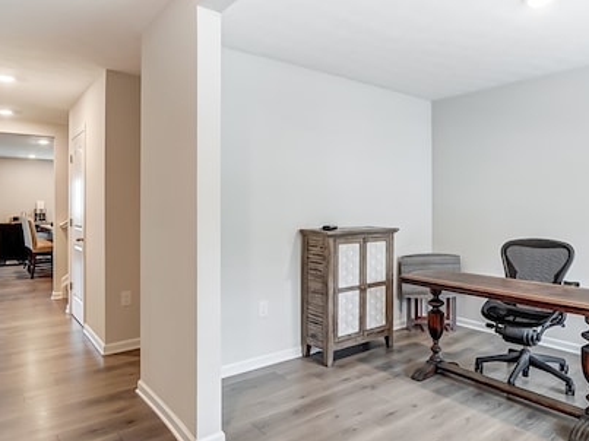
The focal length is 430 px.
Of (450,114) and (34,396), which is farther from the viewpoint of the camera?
(450,114)

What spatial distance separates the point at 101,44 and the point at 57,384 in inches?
92.3

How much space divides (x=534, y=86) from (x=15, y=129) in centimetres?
608

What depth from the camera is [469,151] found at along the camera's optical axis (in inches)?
164

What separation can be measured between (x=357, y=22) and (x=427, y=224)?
2.50 meters

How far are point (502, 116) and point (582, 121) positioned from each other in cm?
74

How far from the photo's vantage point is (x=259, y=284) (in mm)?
3434

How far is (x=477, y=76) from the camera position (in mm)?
3621

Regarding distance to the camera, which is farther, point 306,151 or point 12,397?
point 306,151

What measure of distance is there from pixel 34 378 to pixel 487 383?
3100mm

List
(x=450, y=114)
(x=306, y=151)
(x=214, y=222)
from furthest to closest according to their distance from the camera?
1. (x=450, y=114)
2. (x=306, y=151)
3. (x=214, y=222)

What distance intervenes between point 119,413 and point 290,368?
117 cm

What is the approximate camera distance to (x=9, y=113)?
218 inches

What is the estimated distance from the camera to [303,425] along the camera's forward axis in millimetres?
2432

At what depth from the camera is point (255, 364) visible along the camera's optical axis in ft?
11.1

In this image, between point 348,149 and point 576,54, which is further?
point 348,149

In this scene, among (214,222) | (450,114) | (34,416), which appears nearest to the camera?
(214,222)

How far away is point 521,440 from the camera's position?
2135mm

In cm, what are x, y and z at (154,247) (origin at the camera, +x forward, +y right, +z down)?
(270, -81, 16)

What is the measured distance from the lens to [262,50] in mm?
3248

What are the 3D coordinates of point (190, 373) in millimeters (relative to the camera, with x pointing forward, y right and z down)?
(2260, -502, 761)

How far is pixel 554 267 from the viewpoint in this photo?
2.86 meters

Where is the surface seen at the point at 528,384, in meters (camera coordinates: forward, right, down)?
(2.79, 1.60, 1.12)
